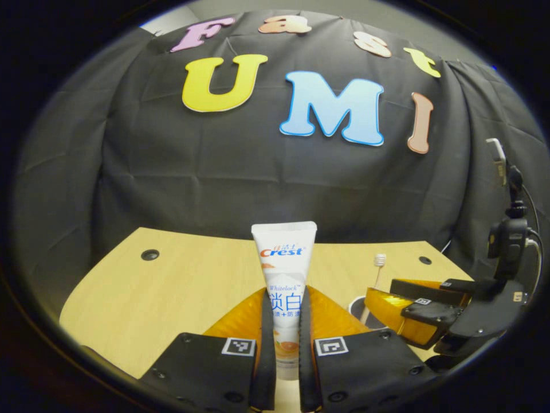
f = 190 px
How far is point 389,261 from me, looking through this camera?
A. 11.2 in
B. 19.6 in
B. 19.6 in
How far does the camera sit from point 298,296?
A. 4.2 in
B. 0.5 in
C. 1.0 in
D. 2.1 in
A. 4.2 in
What's the depth to point 176,291?
A. 13.0 in
B. 25.9 in
C. 51.7 in
D. 6.5 in
A. 13.0 in
camera to point 363,280 distance pls
A. 59.4 in
B. 31.2 in
C. 16.4 in
C. 16.4 in
From where the camera sits, does point 168,320 lie nearer than point 214,105?
A. Yes
B. No
A. Yes
What's the camera depth reading for point 213,172?
A. 27.1 in
B. 53.7 in
C. 106.5 in
A. 27.1 in
